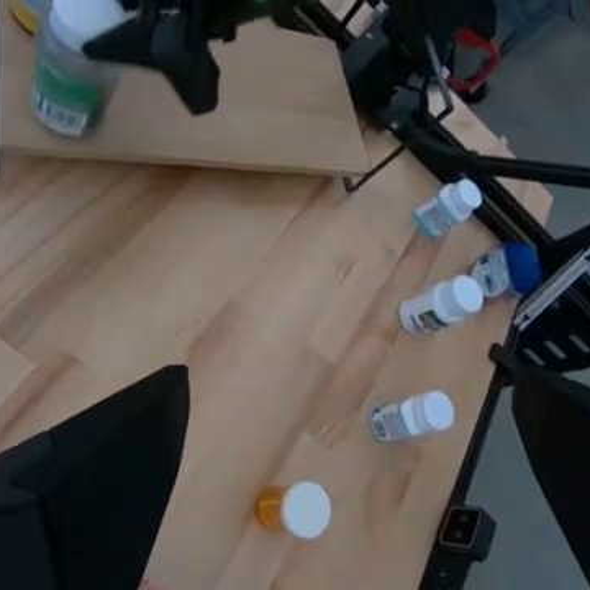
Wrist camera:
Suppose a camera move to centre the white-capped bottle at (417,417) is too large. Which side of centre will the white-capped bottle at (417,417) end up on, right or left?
Left.
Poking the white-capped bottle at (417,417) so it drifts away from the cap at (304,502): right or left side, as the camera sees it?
Left.
